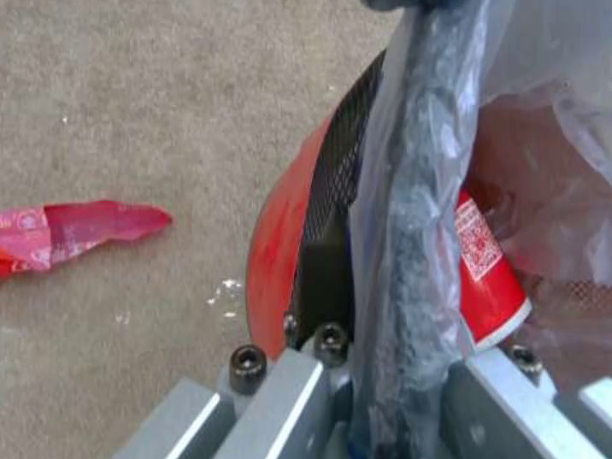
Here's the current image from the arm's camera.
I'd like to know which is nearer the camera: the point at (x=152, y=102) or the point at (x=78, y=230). the point at (x=78, y=230)
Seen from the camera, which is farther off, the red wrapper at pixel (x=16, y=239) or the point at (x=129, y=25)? the point at (x=129, y=25)
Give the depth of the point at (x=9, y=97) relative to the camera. 0.428 m
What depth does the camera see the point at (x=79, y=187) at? 0.427 m
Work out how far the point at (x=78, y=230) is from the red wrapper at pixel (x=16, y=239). 0.049 m
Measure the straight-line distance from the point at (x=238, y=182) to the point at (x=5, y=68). 0.251 m
